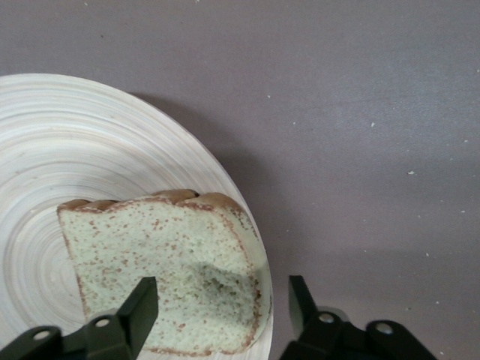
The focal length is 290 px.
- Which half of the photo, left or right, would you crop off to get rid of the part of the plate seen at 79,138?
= left
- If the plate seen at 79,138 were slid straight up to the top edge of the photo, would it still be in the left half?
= yes
